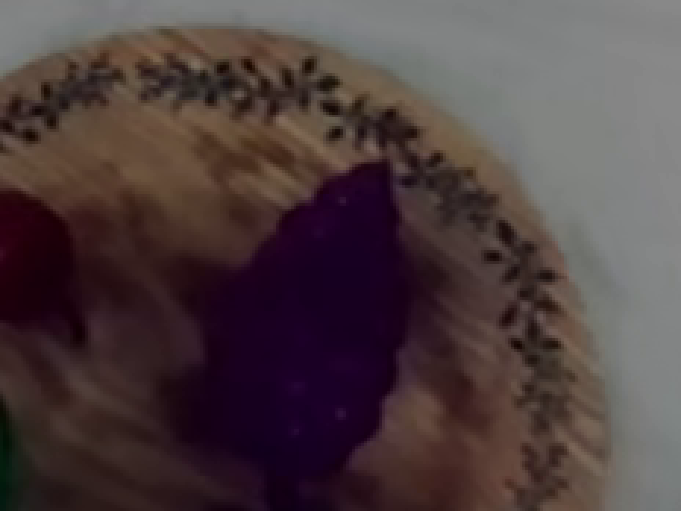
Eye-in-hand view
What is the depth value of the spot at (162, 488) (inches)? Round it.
Depth: 16 in.

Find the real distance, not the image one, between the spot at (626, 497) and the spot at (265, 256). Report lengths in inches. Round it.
Around 6 in.

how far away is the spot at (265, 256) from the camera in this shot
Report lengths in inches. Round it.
15 in or so.

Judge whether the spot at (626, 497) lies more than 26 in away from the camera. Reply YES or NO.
NO

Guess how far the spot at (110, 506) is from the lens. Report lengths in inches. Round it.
The camera is 16 in from the spot at (110, 506).

